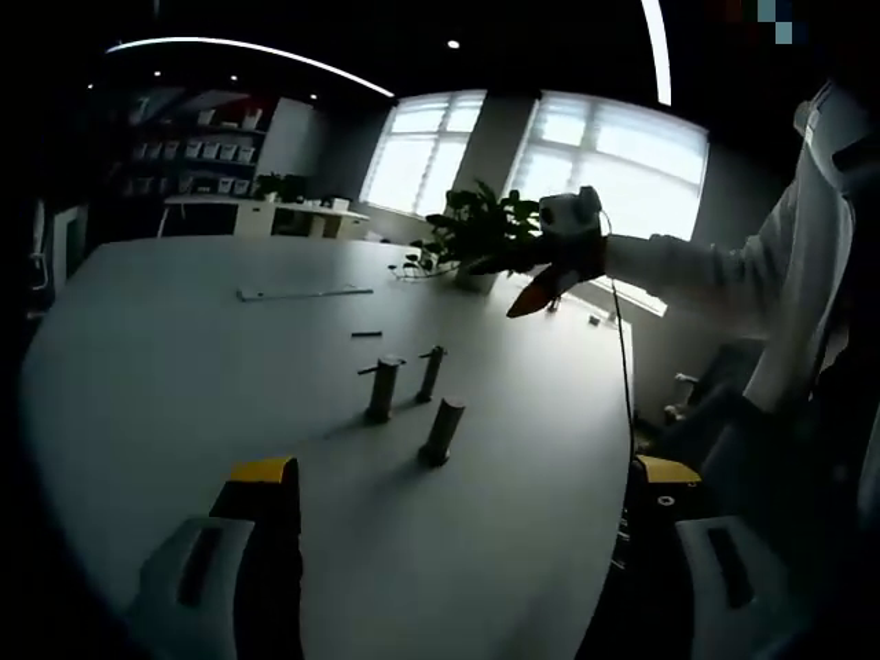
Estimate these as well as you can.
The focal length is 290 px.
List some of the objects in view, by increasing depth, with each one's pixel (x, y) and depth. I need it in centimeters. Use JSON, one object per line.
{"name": "metal cylinder", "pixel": [435, 453], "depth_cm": 23.2}
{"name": "metal cylinder", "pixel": [378, 409], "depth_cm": 25.5}
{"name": "metal cylinder", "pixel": [435, 358], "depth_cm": 29.5}
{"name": "long thin metal bar", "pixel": [245, 294], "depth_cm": 38.9}
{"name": "green potted plant", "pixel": [477, 223], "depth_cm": 86.0}
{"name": "window blind", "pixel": [646, 168], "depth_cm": 183.4}
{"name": "white desk", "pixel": [255, 217], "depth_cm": 212.6}
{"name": "green potted plant", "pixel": [272, 186], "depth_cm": 242.7}
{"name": "window blind", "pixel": [422, 143], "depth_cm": 330.4}

